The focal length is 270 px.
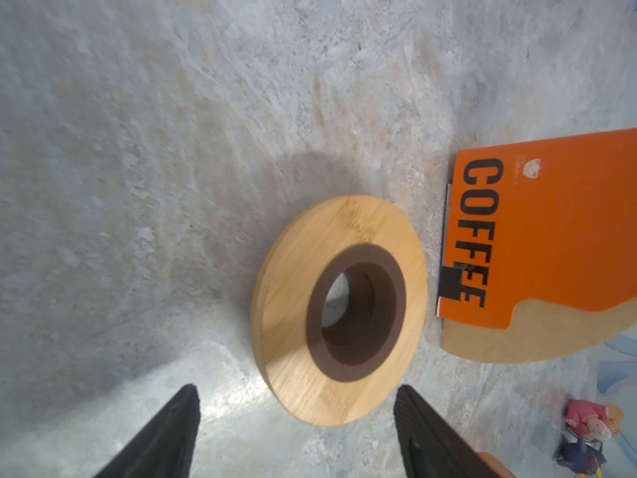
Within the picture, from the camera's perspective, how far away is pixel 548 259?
0.15m

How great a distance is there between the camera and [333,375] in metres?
0.12

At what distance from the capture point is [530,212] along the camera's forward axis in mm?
161

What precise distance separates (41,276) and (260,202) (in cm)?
8.0

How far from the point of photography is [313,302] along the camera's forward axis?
0.363ft

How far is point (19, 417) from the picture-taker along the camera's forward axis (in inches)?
3.13

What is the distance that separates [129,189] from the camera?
0.09m

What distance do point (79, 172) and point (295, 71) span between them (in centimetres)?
9.6

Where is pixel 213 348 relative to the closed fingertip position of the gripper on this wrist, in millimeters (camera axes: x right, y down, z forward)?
(-39, -7, 22)

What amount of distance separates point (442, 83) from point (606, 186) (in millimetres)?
104

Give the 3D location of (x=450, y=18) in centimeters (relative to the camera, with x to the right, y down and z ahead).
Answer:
(8.6, -13.6, 18.7)

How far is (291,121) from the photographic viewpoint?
12.7 centimetres

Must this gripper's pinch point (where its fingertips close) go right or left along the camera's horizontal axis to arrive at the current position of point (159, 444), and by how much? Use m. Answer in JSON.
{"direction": "left", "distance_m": 0.033}

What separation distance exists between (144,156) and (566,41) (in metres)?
0.40

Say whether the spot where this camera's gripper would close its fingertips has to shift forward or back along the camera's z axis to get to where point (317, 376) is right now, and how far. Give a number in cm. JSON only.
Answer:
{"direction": "forward", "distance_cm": 2.3}

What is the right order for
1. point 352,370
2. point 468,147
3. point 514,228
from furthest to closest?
1. point 468,147
2. point 514,228
3. point 352,370

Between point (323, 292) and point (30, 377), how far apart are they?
0.10 m

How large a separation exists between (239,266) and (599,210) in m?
0.17

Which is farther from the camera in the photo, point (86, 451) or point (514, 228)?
point (514, 228)

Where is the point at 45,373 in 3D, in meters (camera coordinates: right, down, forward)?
(-0.092, 0.042, 0.083)

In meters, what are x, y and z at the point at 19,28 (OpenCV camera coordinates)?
(-0.089, -0.059, 0.075)

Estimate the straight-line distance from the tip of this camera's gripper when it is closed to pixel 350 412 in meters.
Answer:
0.05

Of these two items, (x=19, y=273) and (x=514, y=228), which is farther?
(x=514, y=228)

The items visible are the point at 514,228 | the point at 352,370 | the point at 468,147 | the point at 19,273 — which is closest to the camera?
the point at 19,273

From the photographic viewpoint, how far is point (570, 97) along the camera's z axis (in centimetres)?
31.0

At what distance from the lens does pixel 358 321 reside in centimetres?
14.9

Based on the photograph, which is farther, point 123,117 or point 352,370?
point 352,370
